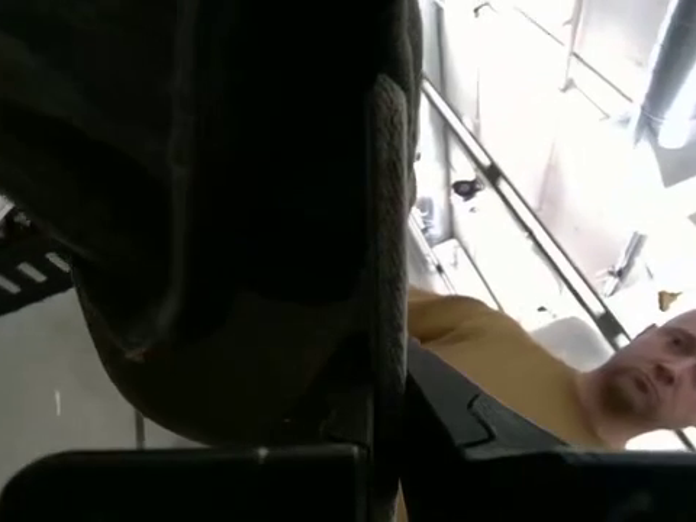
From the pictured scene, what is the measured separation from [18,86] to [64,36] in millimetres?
18

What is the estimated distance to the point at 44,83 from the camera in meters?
0.107

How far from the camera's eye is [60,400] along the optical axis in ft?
5.850

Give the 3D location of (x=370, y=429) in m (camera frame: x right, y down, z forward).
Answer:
(0.003, 0.024, 0.066)

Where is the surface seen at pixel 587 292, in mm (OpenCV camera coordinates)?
(1332, 175, 2643)

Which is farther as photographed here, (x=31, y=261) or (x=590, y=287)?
(x=590, y=287)

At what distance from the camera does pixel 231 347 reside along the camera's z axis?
4.88 inches

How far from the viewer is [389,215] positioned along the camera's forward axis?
7.8 cm

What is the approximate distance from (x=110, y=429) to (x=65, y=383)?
0.309 metres

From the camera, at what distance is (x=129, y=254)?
120mm

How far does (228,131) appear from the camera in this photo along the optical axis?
0.102 m

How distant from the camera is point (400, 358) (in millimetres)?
81

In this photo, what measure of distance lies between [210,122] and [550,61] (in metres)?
3.831

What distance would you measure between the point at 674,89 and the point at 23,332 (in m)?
2.823

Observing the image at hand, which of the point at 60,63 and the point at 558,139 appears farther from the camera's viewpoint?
the point at 558,139

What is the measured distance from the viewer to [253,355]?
124 millimetres

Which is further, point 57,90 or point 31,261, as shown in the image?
point 31,261

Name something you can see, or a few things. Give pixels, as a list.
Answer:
- person [516, 369]
